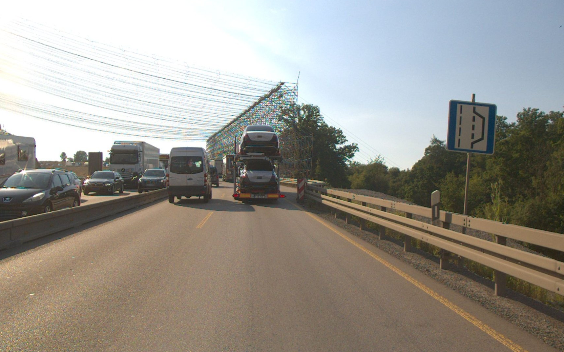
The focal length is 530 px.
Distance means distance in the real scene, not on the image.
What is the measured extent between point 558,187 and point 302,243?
6685 cm

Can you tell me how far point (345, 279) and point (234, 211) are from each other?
13764mm

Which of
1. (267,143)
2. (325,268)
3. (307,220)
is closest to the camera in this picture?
(325,268)

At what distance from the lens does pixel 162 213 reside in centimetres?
1982

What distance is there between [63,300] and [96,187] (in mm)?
28003

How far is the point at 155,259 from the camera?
366 inches

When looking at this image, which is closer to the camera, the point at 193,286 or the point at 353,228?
the point at 193,286

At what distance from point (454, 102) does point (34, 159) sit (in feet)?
60.3

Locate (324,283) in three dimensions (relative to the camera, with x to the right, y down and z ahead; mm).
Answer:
(607, 1444, 7489)

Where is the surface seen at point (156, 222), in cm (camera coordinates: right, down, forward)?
(-385, 136, 1623)

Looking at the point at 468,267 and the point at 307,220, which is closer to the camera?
the point at 468,267

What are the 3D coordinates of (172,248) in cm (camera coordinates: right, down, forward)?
(-219, 140, 1064)

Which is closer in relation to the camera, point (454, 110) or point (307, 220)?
point (454, 110)

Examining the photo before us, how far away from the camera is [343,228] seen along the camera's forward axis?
14.8 m

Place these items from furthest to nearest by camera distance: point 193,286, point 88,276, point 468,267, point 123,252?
point 123,252 → point 468,267 → point 88,276 → point 193,286

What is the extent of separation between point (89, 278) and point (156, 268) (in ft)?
3.57

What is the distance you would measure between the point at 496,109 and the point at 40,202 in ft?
39.5

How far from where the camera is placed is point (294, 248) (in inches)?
427

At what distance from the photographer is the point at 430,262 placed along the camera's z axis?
9.65 m

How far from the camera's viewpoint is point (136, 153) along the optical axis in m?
44.9

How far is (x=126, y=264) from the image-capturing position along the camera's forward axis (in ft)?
28.8

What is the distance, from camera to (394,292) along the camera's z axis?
6.90 metres

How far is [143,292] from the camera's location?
22.5 ft
